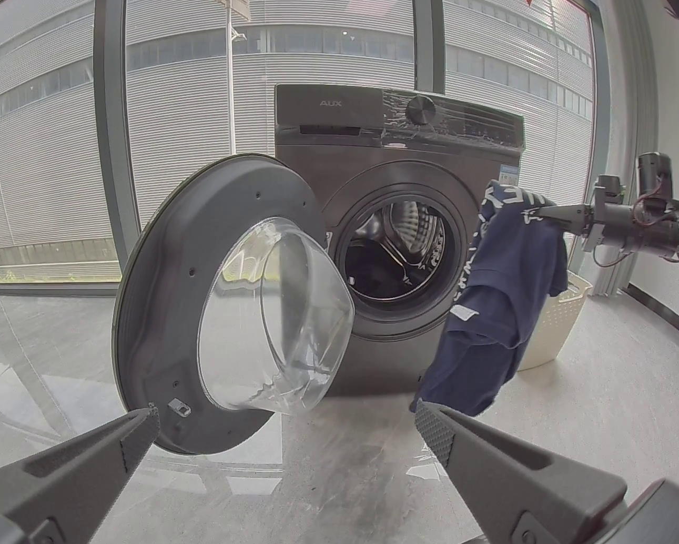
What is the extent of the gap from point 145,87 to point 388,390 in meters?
1.654

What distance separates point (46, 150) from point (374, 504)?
207.8cm

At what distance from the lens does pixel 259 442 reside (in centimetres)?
63.8

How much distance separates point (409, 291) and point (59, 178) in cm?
179.1

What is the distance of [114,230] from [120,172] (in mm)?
287

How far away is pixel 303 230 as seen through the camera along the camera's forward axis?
0.451 meters

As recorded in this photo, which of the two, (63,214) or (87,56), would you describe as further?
(63,214)

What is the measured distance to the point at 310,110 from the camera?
483mm

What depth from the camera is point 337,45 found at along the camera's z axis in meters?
1.059

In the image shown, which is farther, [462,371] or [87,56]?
[87,56]

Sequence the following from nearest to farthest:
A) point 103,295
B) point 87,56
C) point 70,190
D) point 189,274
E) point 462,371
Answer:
1. point 189,274
2. point 462,371
3. point 87,56
4. point 70,190
5. point 103,295

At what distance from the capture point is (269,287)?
1.117 ft

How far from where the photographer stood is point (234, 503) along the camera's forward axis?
473mm

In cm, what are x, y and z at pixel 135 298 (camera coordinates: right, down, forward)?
(-17.6, 2.4, 19.5)

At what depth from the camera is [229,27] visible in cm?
91.6

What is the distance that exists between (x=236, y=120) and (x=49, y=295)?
1615 millimetres

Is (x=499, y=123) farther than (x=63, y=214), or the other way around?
(x=63, y=214)

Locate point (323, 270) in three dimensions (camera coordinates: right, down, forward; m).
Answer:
(-0.025, -0.003, 0.445)

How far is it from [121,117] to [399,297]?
1421mm

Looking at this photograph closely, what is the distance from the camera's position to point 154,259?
204 millimetres

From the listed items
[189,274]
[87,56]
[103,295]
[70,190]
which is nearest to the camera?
[189,274]

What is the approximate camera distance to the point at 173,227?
0.214m

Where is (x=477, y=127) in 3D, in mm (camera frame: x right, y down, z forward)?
(317, -315, 548)
